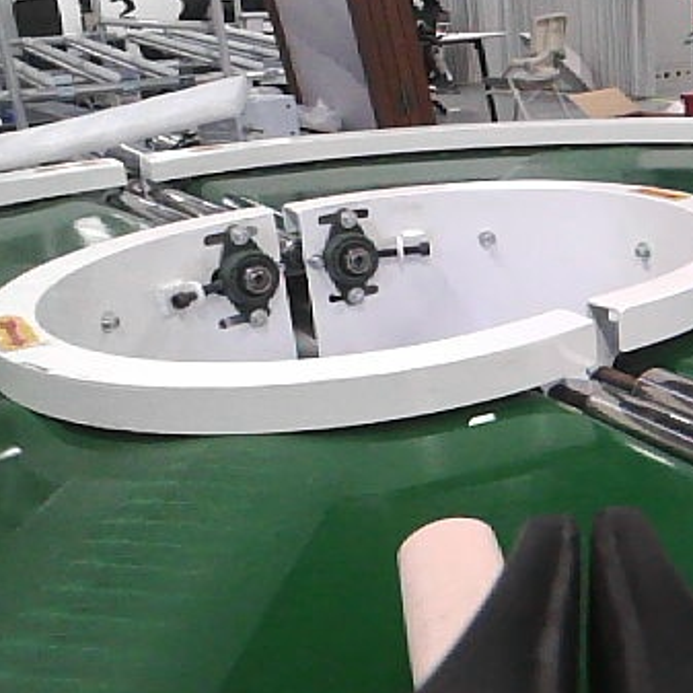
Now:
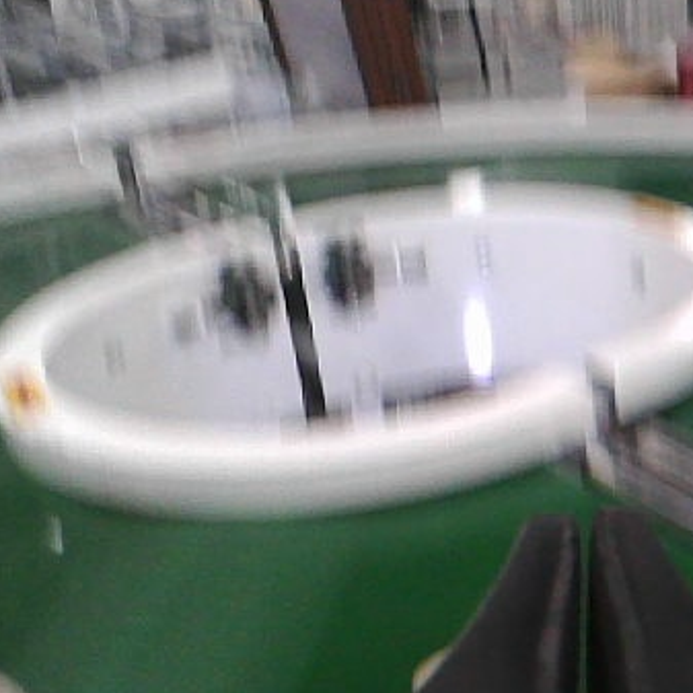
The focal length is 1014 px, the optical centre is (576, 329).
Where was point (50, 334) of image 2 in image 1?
[45, 287]
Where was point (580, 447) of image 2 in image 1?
[580, 377]
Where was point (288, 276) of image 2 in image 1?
[290, 256]
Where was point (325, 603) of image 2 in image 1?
[313, 511]
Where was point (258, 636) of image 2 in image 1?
[241, 539]
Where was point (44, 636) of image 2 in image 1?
[19, 541]
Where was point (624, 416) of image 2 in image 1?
[625, 349]
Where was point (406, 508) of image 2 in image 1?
[399, 432]
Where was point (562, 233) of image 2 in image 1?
[566, 212]
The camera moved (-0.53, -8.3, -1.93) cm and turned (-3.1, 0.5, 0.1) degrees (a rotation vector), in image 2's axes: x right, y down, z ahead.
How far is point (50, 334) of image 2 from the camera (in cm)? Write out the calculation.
Match in image 1: (45, 287)
Lens distortion: small
With the camera's turn undone = (45, 287) rotated by (3.1, -0.5, -0.1) degrees = (32, 232)
Disparity in y = 232 - 334 = -102 px
Pixels from centre = 232 - 329 = -97 px
Depth = (focal length × move down - pixels from centre × move ahead) / disparity = (1014 × (-8.3) - (-97) × (-1.93)) / (-102) = (-8416.2 - 187.21) / (-102) = -8603.41 / (-102) = 84.3 cm
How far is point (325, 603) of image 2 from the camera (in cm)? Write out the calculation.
Match in image 1: (313, 511)
Lens distortion: small
With the camera's turn undone = (313, 511) rotated by (3.1, -0.5, -0.1) degrees = (306, 456)
Disparity in y = 456 - 603 = -147 px
Pixels from centre = 456 - 329 = 127 px
Depth = (focal length × move down - pixels from centre × move ahead) / disparity = (1014 × (-8.3) - 127 × (-1.93)) / (-147) = (-8416.2 - (-245.11)) / (-147) = -8171.09 / (-147) = 55.6 cm
